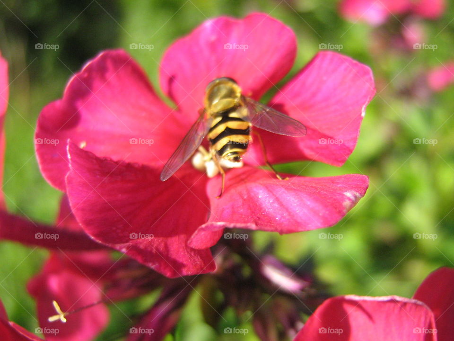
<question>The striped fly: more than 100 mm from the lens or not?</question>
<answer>No</answer>
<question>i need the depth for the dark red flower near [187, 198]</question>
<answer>Approximately 65 mm</answer>
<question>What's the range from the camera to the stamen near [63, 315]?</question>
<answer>Approximately 63 mm</answer>
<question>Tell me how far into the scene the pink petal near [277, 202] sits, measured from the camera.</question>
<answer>Approximately 58 mm</answer>
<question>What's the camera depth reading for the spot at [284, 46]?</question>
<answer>Approximately 72 mm</answer>
